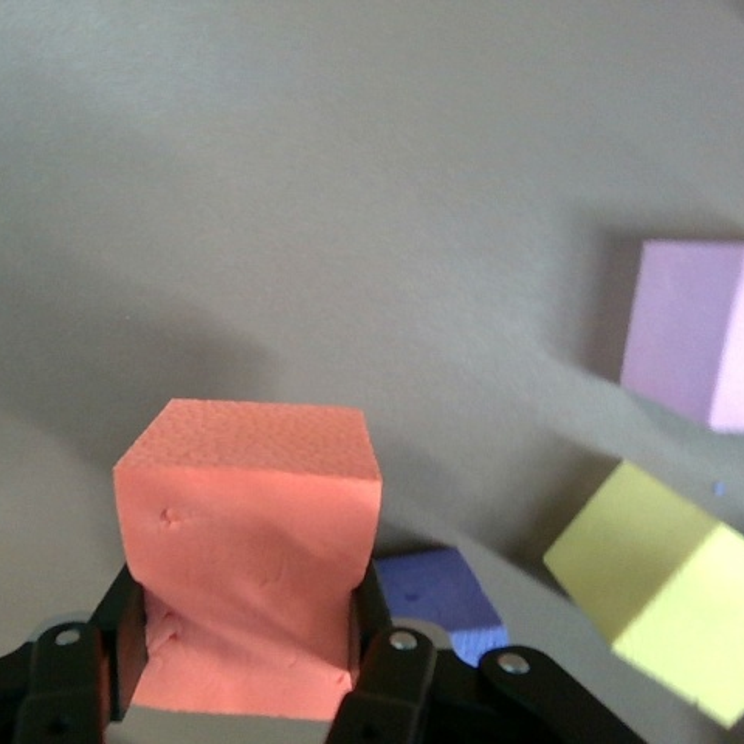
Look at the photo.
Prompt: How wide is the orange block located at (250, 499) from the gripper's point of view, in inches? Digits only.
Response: 2.1

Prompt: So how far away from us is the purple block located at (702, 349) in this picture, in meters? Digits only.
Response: 0.208

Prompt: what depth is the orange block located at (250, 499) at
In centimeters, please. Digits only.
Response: 12.9

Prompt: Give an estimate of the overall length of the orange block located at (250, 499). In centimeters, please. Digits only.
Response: 7.9

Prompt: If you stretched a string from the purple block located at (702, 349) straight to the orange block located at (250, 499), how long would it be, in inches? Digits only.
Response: 6.9

